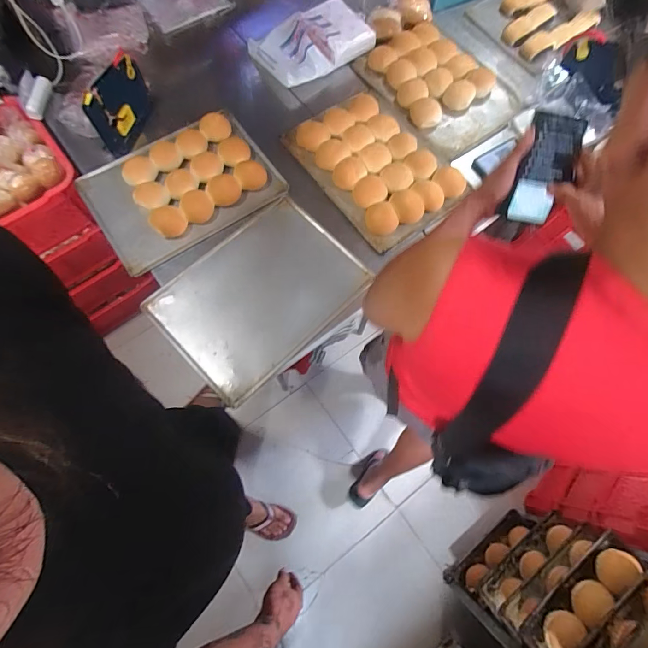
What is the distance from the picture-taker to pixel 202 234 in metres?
0.900

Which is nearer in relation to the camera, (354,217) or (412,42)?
(354,217)

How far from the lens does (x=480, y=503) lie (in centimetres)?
134.7

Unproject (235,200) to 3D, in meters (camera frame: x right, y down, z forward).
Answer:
(-0.228, -0.319, 0.931)

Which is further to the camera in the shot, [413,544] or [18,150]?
[413,544]

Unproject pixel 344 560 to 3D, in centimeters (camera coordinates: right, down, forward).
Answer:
(7.5, 88.9, 135.7)

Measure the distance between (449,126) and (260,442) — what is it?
4.155 feet

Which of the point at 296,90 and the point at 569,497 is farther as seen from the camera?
the point at 569,497

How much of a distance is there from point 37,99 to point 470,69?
1222 millimetres

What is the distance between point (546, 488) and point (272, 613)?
3.961ft

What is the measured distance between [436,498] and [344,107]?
4.535 ft

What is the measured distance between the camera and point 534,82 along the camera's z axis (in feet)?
3.455

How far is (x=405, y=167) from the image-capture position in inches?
36.57

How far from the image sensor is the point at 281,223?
36.37 inches

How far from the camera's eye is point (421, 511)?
4.531 ft

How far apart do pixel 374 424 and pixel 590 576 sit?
774mm

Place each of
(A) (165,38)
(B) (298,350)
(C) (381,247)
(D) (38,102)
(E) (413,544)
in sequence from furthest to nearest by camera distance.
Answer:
1. (E) (413,544)
2. (A) (165,38)
3. (D) (38,102)
4. (C) (381,247)
5. (B) (298,350)

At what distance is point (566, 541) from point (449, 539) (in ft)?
1.573

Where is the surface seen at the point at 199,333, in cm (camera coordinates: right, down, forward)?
(-28.8, 2.2, 83.3)

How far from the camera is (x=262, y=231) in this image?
0.923m

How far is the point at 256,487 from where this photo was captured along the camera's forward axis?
4.442 ft

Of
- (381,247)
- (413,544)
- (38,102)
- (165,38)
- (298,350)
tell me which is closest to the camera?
(298,350)

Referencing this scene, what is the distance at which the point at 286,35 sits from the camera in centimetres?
105.5
